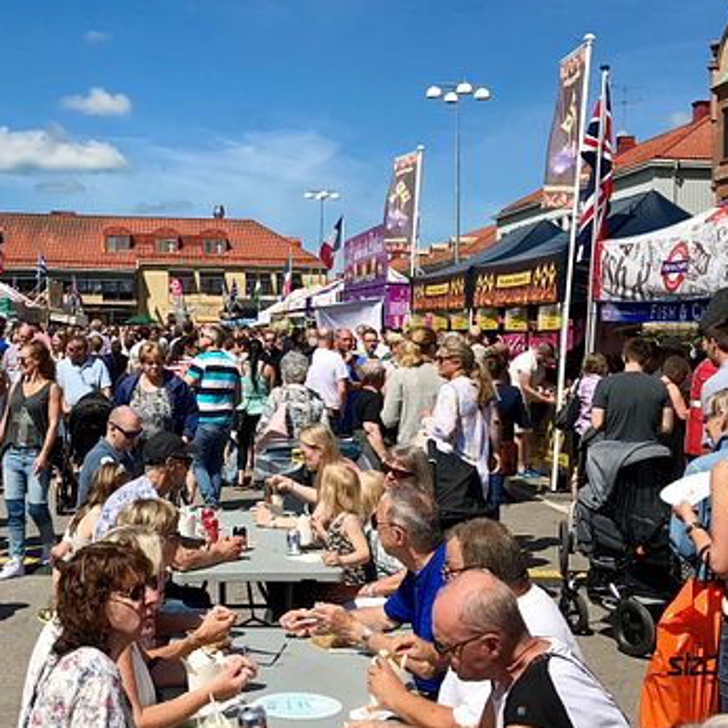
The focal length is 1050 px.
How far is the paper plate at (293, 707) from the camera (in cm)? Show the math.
Edges: (255, 704), (342, 704)
Real size ≈ 29.1 cm
Apparent size = 342 − 255 = 87 px
Distance = focal length × real size / apparent size = 1050 × 29.1 / 87 = 351.2 cm
